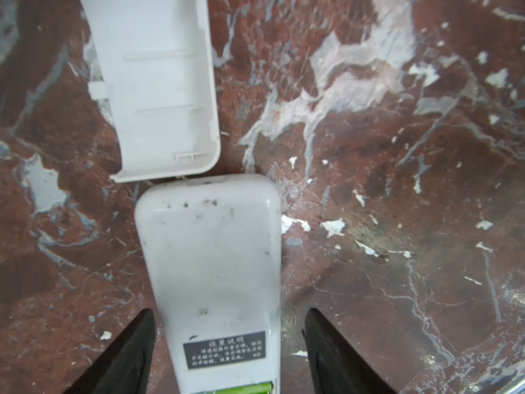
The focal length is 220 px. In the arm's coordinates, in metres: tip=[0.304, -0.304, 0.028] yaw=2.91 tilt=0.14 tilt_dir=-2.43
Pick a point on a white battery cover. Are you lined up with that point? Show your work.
White battery cover: pixel (162, 85)
Spot straight below the gripper: (228, 322)
Gap right in the image ≈ -0.021 m
Gap up in the image ≈ 0.088 m
Image right, in the arm's axes = (cos(yaw), sin(yaw)) = (cos(2.91), sin(2.91)) = (-0.973, 0.230)
Image up, in the arm's axes = (-sin(yaw), cos(yaw)) = (-0.230, -0.973)
Move = gap right * image right + gap up * image up = -0.021 * (-0.973, 0.230) + 0.088 * (-0.230, -0.973) = (0.000, -0.090) m
Target = tip + move = (0.304, -0.304) + (0.000, -0.090) = (0.304, -0.394) m
Length of the move = sqrt(0.000^2 + (-0.090)^2) = 0.090 m
Lined up (within 0.02 m)? 0.090 >= 0.02, so no
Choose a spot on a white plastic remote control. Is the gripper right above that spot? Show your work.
White plastic remote control: pixel (209, 266)
Spot straight below the gripper: (228, 322)
Gap right in the image ≈ -0.007 m
Gap up in the image ≈ 0.028 m
Image right, in the arm's axes = (cos(yaw), sin(yaw)) = (cos(2.91), sin(2.91)) = (-0.973, 0.230)
Image up, in the arm's axes = (-sin(yaw), cos(yaw)) = (-0.230, -0.973)
Move = gap right * image right + gap up * image up = -0.007 * (-0.973, 0.230) + 0.028 * (-0.230, -0.973) = (0.000, -0.029) m
Target = tip + move = (0.304, -0.304) + (0.000, -0.029) = (0.304, -0.333) m
Length of the move = sqrt(0.000^2 + (-0.029)^2) = 0.029 m
Lined up (within 0.02 m)? 0.029 >= 0.02, so no
